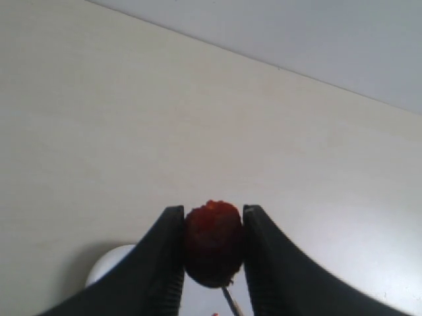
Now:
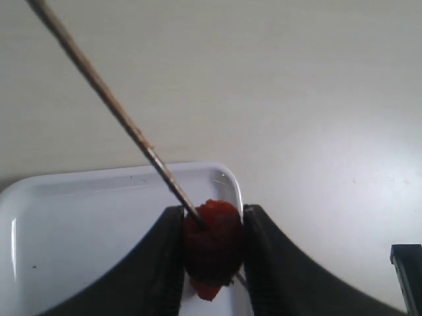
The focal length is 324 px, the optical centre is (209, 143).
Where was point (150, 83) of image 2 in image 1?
[229, 172]
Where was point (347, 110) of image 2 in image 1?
[385, 222]
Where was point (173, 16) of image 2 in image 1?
[255, 117]
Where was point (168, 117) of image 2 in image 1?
[238, 204]
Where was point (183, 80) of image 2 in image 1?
[255, 173]
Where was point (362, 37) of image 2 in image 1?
[403, 157]
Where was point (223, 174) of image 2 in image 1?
hidden
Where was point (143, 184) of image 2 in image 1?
hidden
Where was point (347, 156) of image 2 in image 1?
[382, 267]
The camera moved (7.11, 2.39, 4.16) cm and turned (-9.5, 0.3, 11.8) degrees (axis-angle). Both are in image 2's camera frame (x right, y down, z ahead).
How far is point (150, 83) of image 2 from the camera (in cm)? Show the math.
Same point in image 1: (229, 172)
Lens distortion: small
Without the rotation = (229, 172) rotated by (9.5, -0.3, -11.8) degrees = (227, 114)
Parallax in x = 227 − 150 = 77 px
Pixels from centre = 227 − 209 = 18 px
Depth = (focal length × move right − pixels from centre × move ahead) ÷ parallax = (324 × 7.11 − 18 × 4.16) ÷ 77 = (2303.64 − 74.88) ÷ 77 = 2228.76 ÷ 77 = 28.9 cm
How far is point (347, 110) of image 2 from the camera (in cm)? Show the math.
Same point in image 1: (385, 222)
Lens distortion: small
Without the rotation = (385, 222) rotated by (9.5, -0.3, -11.8) degrees = (387, 131)
Parallax in x = 387 − 347 = 40 px
Pixels from centre = 387 − 209 = 178 px
Depth = (focal length × move right − pixels from centre × move ahead) ÷ parallax = (324 × 7.11 − 178 × 4.16) ÷ 40 = (2303.64 − 740.48) ÷ 40 = 1563.16 ÷ 40 = 39.1 cm
